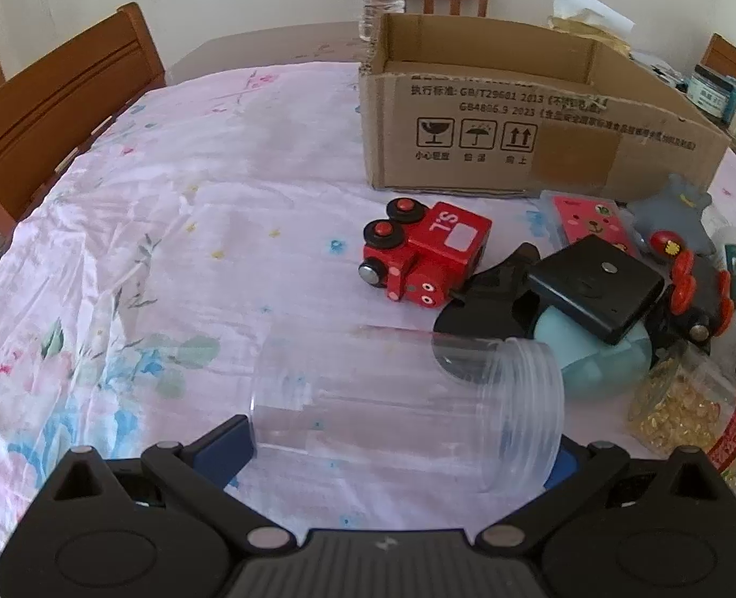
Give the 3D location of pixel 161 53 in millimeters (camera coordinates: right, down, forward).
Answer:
(-764, -912, 1119)

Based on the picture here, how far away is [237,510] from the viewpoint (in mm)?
65

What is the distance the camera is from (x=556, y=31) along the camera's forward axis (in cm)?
33.0

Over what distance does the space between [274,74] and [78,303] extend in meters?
0.322

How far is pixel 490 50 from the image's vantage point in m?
0.360

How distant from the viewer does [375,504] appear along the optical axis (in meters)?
0.128

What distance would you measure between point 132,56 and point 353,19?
2.888 feet

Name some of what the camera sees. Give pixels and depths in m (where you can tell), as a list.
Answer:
- clear jar (406, 404)
- cardboard box (525, 121): 0.192 m

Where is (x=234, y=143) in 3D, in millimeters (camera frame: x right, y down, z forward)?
(-105, -123, 285)

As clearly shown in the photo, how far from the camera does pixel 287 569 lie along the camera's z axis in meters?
0.049

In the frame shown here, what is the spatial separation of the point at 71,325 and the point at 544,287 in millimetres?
244

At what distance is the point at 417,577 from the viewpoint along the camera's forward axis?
0.047 meters

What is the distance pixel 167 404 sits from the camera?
0.153m

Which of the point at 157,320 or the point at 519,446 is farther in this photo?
the point at 157,320

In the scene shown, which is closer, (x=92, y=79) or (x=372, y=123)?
(x=372, y=123)

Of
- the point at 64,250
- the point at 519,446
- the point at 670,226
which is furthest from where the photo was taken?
the point at 64,250

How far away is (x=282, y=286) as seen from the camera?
0.194m

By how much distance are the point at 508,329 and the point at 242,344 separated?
11.7cm
